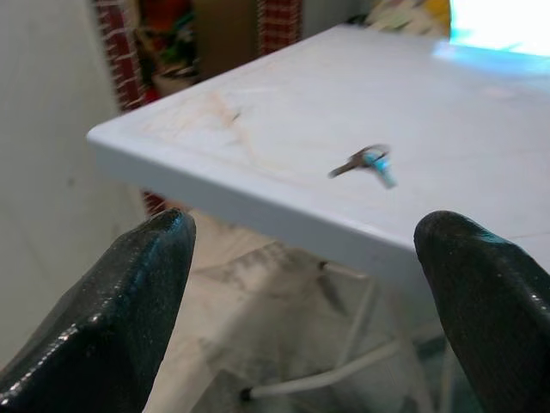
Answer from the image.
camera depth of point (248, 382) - 87.9 cm.
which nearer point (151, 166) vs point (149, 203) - Point (151, 166).
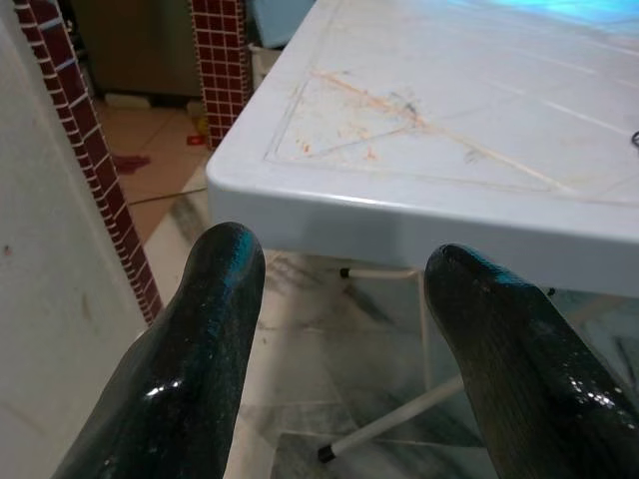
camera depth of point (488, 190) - 24.4 cm.
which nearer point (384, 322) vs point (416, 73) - Point (416, 73).
